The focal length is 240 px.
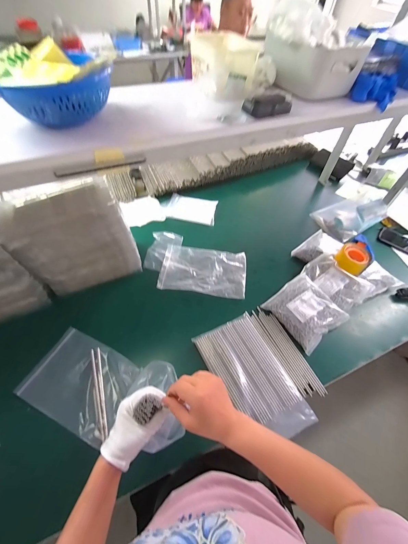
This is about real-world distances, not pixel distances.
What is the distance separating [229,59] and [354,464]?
1836mm

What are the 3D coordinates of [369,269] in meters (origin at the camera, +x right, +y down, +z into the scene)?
(0.550, -0.010, 0.806)

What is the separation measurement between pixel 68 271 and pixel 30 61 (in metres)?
0.463

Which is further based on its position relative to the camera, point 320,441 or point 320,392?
point 320,441

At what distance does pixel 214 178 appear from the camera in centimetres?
109.4

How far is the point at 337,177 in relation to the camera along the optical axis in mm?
1152

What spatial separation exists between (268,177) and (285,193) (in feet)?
0.457

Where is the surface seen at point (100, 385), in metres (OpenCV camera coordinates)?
(-0.263, 0.287, 0.615)

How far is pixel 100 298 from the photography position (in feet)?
2.631

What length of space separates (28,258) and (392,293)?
1080 mm

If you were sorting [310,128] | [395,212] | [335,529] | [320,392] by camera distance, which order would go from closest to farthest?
[335,529], [310,128], [320,392], [395,212]

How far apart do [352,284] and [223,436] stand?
0.635 m

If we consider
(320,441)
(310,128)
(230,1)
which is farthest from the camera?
(320,441)

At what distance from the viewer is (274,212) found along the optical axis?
3.706 feet

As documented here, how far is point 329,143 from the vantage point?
123.5 centimetres

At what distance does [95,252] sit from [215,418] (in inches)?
21.14

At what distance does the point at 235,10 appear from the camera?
3.905ft

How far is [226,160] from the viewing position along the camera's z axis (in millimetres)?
1068

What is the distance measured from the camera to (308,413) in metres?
0.578

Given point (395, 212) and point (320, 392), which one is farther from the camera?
point (395, 212)

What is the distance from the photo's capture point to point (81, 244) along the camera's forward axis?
650 mm

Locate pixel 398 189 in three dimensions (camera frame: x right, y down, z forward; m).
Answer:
(0.709, -0.302, 0.886)

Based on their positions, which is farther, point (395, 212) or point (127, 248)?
point (395, 212)
